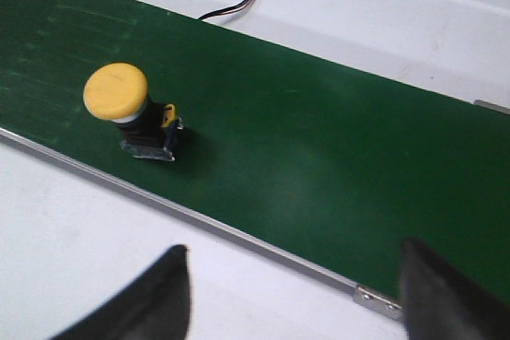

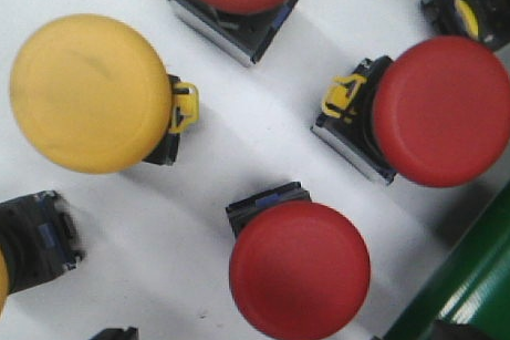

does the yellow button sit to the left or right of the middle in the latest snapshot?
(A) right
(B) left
(B)
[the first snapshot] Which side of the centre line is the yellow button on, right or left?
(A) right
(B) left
(B)
